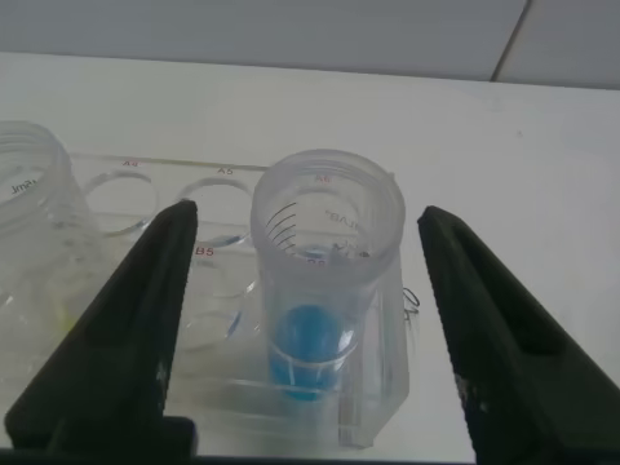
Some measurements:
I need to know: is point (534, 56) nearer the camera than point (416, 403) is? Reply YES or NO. NO.
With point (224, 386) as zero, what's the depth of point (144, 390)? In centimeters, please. Approximately -10.5 centimeters.
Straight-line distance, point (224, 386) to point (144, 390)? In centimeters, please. Approximately 11.2 centimeters.
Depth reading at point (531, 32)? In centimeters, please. Approximately 29.8 centimeters.
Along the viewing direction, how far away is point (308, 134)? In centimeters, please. Approximately 27.8 centimeters.
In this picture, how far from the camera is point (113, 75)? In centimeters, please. Approximately 30.3 centimeters.
